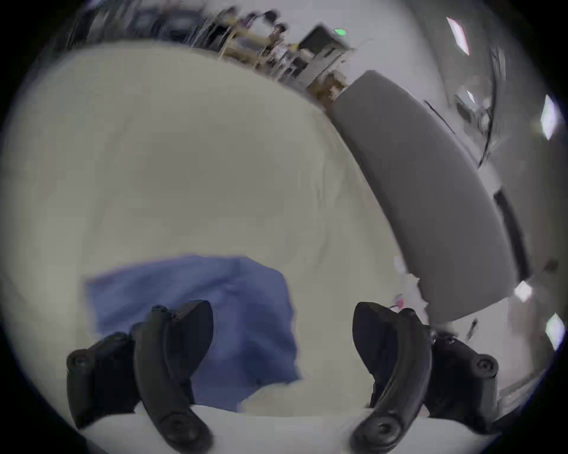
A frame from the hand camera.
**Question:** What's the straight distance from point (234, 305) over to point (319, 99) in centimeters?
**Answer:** distance from point (234, 305) to point (319, 99) is roughly 577.8 centimetres

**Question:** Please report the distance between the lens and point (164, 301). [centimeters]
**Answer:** The depth of point (164, 301) is 15.1 centimetres.

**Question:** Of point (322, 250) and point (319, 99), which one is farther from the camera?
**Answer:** In this photo, of point (319, 99) and point (322, 250), the more distant one is point (319, 99).

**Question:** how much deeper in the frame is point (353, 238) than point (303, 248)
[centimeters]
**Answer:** Seen from the camera, point (353, 238) lies further off than point (303, 248) by about 13.1 centimetres.

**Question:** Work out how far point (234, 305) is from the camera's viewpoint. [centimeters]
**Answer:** Judging by eye, point (234, 305) is 20.2 centimetres from the camera.

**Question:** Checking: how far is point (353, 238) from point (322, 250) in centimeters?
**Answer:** Measured in 3D, the distance from point (353, 238) to point (322, 250) is 15.6 centimetres.

